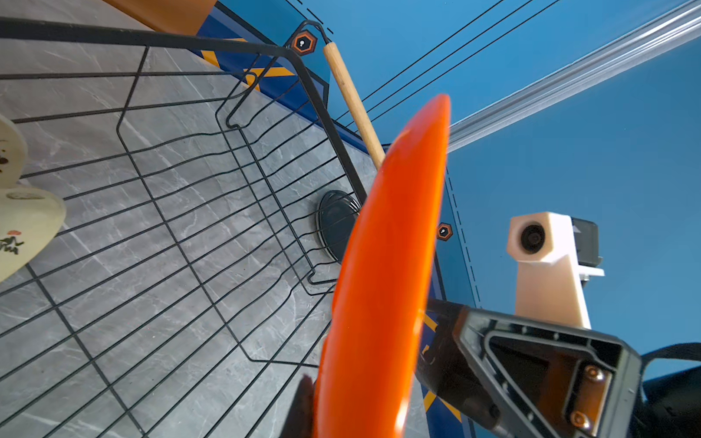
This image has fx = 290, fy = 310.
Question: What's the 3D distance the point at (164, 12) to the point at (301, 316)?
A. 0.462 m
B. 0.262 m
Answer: A

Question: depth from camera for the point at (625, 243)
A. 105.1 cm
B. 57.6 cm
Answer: B

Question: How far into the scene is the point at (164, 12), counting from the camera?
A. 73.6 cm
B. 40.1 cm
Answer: B

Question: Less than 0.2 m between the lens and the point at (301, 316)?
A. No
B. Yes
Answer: A

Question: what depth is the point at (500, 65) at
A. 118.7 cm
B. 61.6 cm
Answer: B

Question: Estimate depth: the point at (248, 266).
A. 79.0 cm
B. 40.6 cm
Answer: B

